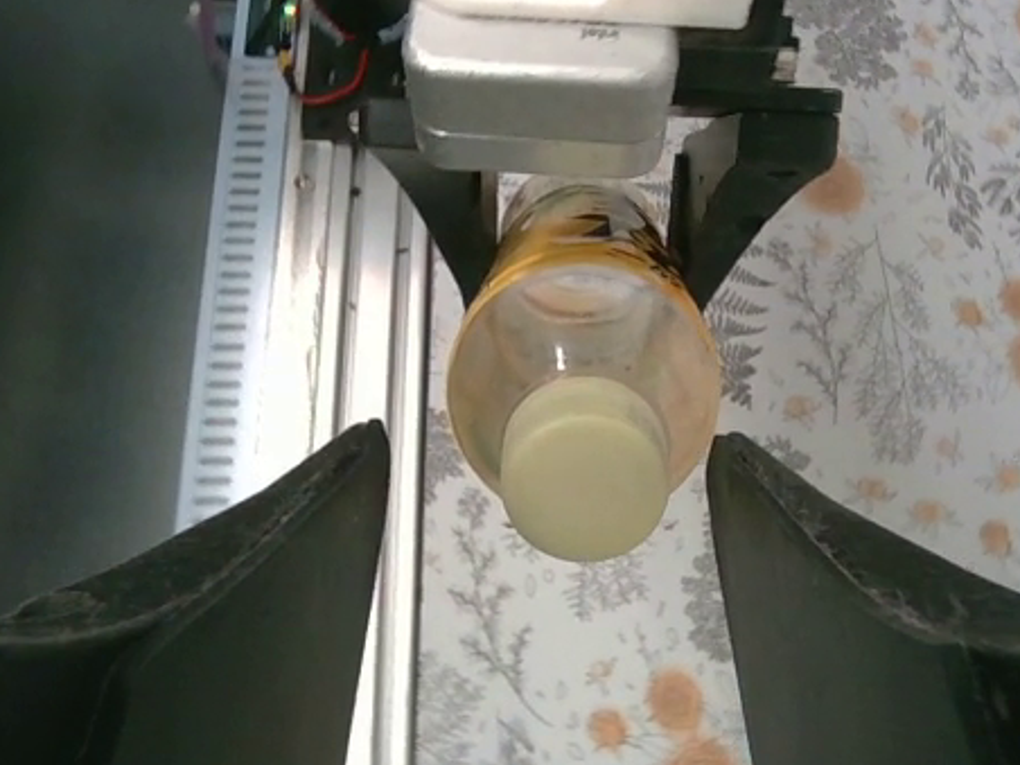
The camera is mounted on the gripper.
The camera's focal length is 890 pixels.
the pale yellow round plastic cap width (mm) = 29
